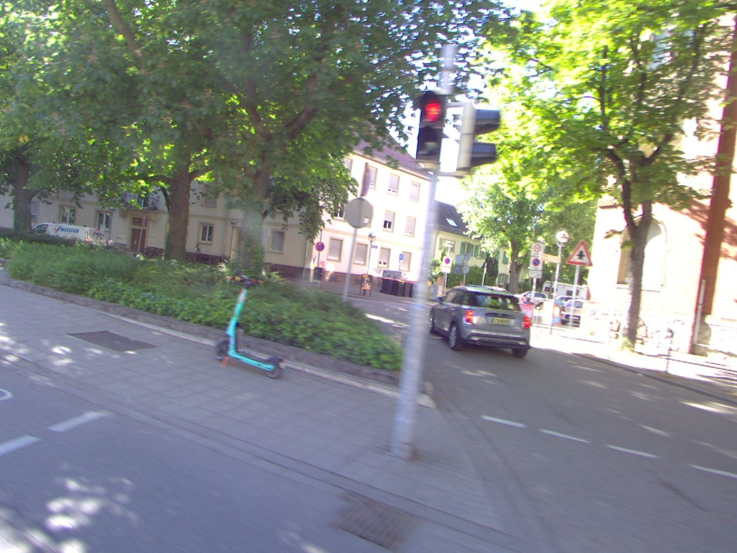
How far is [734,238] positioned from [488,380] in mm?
12005

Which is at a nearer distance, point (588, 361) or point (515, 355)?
point (515, 355)

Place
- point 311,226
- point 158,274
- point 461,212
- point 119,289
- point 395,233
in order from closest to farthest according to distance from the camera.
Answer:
point 119,289, point 158,274, point 311,226, point 395,233, point 461,212

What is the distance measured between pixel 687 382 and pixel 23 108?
13010 mm

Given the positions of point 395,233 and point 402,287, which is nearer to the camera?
point 402,287

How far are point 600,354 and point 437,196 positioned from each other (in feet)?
35.4

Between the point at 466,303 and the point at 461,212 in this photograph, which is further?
the point at 461,212

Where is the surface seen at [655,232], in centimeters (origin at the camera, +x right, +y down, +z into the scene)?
(1058, -154, 1699)

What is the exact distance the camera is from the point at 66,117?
7.17m

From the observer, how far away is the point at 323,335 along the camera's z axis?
6817mm

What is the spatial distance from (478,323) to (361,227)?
3.18 metres

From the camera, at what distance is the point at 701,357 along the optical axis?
47.8ft

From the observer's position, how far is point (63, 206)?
126 ft

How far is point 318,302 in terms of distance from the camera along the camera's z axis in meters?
9.22

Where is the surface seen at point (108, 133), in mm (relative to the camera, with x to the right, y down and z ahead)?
(-4301, -2263, 7519)

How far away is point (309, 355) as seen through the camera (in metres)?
6.55

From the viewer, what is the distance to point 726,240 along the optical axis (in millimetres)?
14665

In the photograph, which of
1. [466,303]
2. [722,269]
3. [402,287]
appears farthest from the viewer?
[402,287]

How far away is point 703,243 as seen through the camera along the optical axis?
1519 cm

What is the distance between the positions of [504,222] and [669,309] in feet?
89.6

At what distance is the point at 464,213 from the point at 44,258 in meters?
40.9

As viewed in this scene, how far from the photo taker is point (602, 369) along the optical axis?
10294 mm

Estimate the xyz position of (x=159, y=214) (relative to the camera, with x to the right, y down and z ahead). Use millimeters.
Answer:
(-17648, -4986, 38178)
